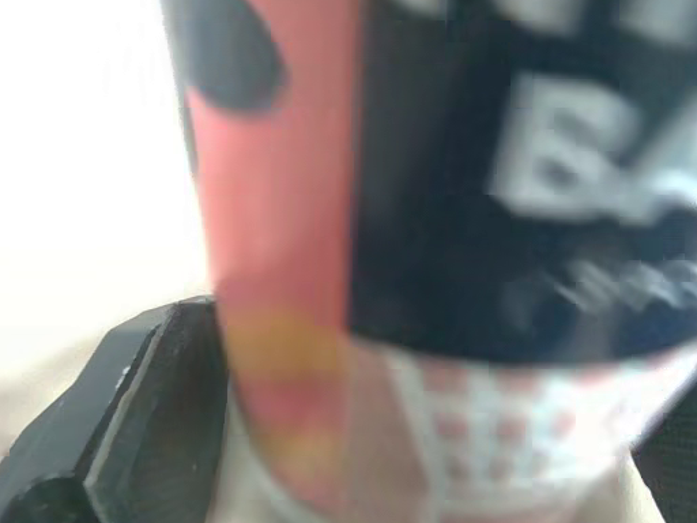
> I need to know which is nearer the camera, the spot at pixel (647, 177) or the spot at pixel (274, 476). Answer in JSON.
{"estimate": "spot at pixel (647, 177)"}
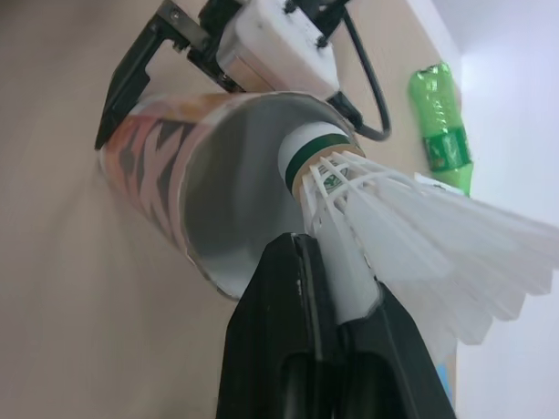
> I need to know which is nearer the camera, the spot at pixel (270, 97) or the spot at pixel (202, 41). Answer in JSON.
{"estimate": "spot at pixel (270, 97)"}
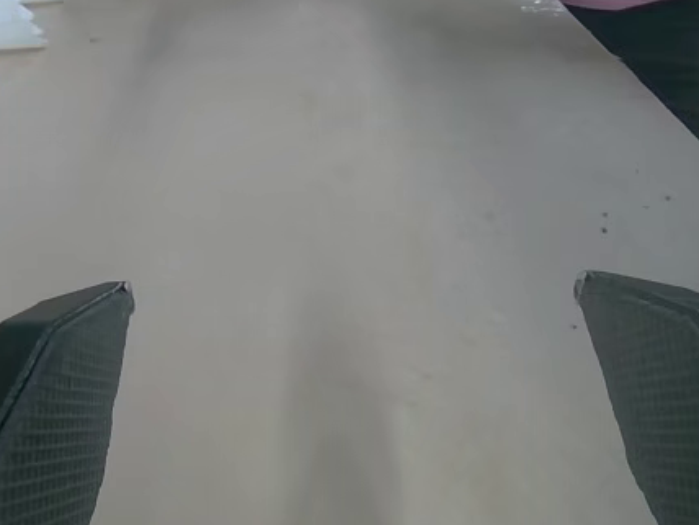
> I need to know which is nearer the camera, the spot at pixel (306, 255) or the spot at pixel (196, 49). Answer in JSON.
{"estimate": "spot at pixel (306, 255)"}
